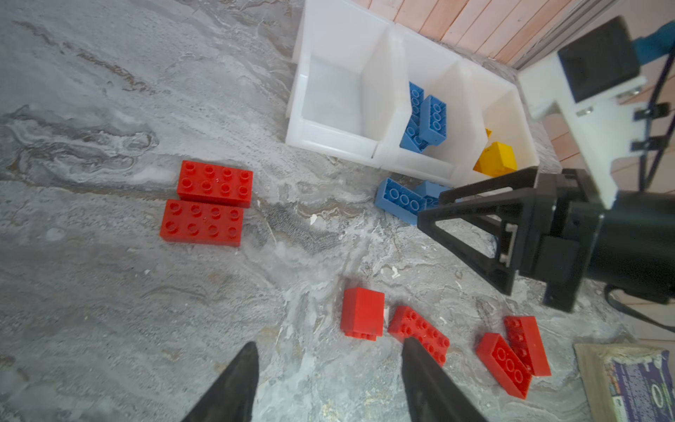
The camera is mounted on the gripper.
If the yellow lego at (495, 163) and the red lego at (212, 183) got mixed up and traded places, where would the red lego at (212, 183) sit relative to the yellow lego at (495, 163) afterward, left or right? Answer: right
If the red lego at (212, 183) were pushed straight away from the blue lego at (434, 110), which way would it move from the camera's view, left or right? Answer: left
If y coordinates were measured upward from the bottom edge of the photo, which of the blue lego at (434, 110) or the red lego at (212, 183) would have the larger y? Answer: the blue lego
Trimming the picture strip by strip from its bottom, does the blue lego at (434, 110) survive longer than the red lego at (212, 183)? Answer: yes
